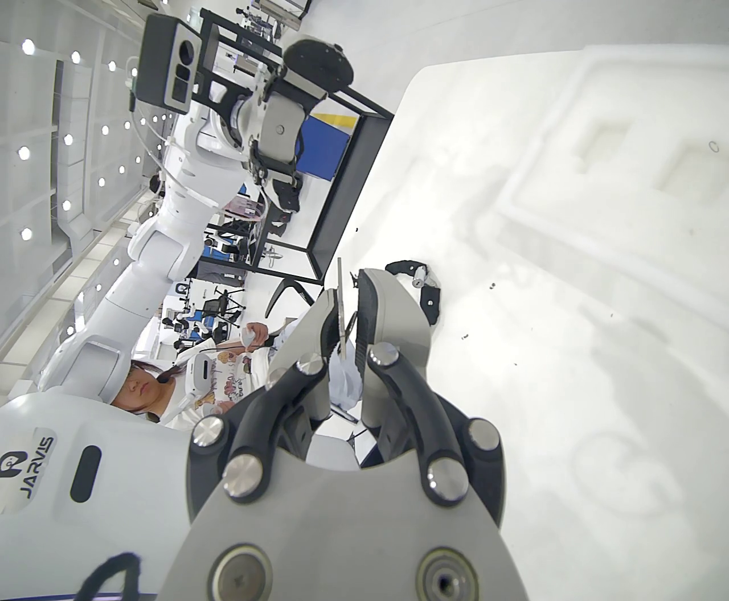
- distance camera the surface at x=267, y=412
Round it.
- 7 cm
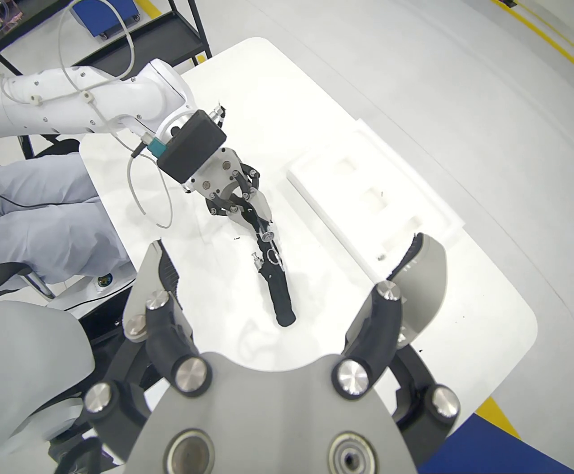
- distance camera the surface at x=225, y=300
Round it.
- 42 cm
